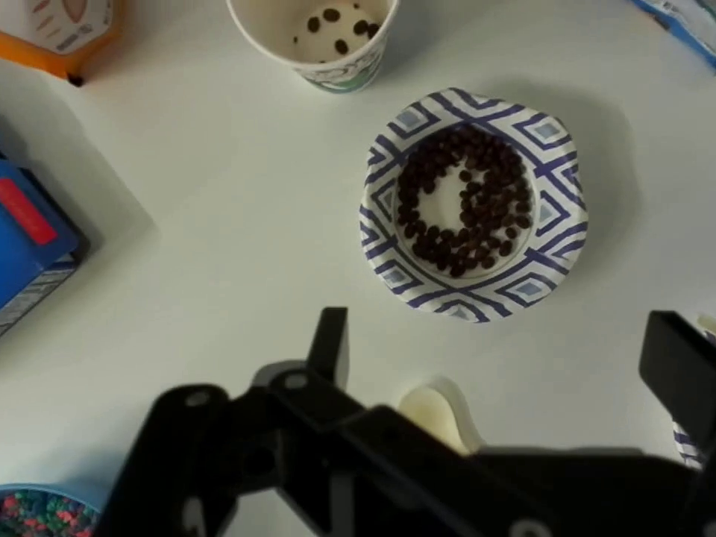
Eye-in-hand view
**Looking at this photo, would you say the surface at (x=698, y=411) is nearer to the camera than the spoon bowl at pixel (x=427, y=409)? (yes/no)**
Yes

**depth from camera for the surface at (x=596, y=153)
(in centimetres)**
I'd estimate 36.6 centimetres.

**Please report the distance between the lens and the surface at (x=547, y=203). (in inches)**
Roughly 14.4 inches from the viewpoint.

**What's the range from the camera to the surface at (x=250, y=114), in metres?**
Looks like 0.389 metres.

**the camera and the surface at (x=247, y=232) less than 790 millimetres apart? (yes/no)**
Yes

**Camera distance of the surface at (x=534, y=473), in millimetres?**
Roughly 89 millimetres from the viewpoint.

